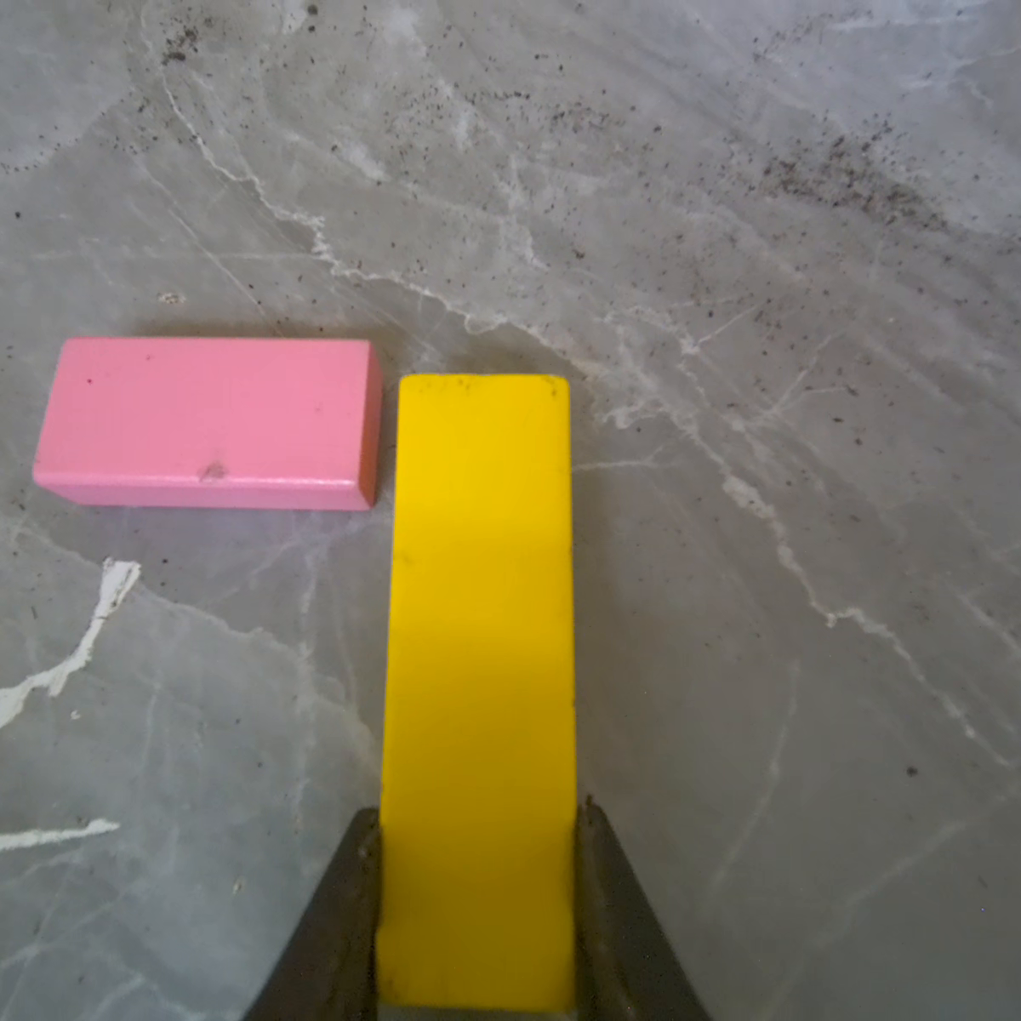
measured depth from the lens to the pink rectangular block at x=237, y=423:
4 in
